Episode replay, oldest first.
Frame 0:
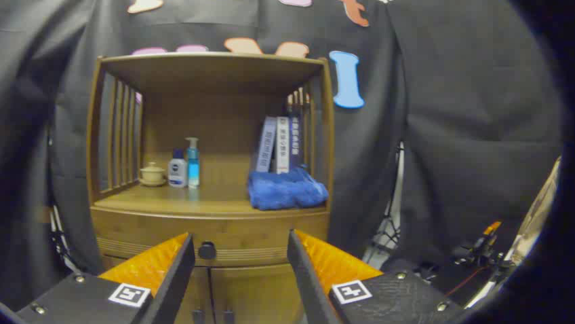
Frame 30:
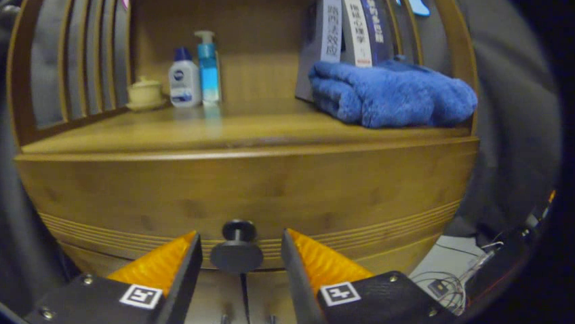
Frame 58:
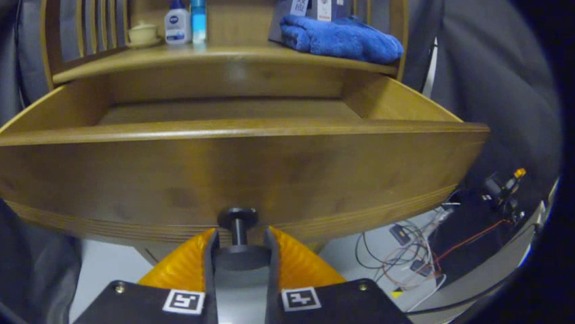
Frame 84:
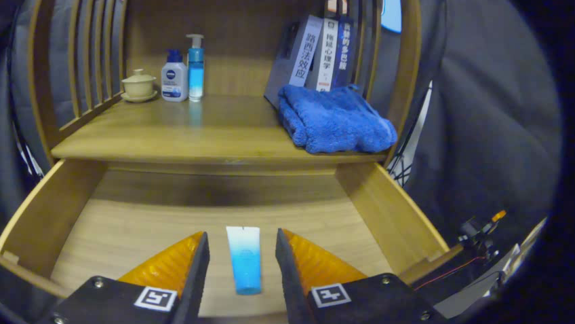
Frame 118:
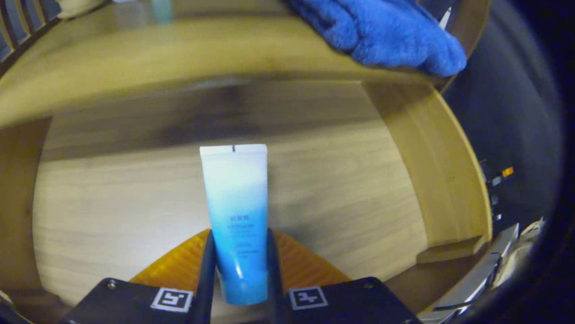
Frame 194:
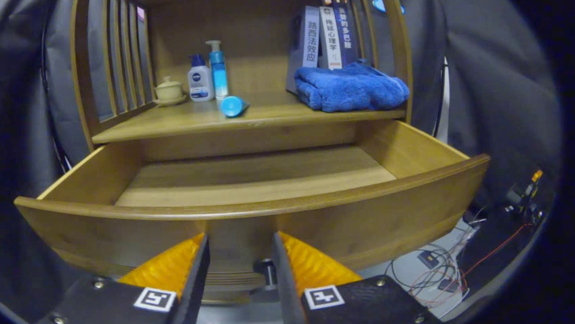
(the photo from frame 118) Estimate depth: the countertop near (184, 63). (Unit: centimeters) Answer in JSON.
{"value_cm": 11.7}
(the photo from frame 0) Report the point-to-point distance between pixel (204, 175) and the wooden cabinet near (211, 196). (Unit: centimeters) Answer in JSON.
{"value_cm": 21.8}
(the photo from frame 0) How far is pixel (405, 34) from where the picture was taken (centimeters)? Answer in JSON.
{"value_cm": 95.0}
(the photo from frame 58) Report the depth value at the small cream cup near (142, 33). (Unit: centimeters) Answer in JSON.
{"value_cm": 33.6}
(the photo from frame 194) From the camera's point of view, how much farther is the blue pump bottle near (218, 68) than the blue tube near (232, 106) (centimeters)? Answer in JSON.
{"value_cm": 19.4}
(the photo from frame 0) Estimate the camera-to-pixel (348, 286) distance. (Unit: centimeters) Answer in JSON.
{"value_cm": 7.7}
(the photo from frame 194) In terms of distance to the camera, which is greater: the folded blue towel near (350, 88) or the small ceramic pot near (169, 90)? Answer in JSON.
{"value": "small ceramic pot"}
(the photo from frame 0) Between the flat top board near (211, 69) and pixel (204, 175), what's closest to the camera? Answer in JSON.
{"value": "flat top board near (211, 69)"}
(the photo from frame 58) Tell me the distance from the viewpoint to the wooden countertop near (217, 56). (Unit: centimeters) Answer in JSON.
{"value_cm": 22.6}
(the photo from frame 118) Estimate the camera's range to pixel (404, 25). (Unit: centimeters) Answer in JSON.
{"value_cm": 12.7}
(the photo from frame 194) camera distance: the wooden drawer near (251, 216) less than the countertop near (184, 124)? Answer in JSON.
{"value": true}
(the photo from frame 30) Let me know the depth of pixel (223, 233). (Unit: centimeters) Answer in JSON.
{"value_cm": 15.8}
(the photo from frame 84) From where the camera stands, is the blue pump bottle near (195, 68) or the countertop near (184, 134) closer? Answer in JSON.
{"value": "countertop"}
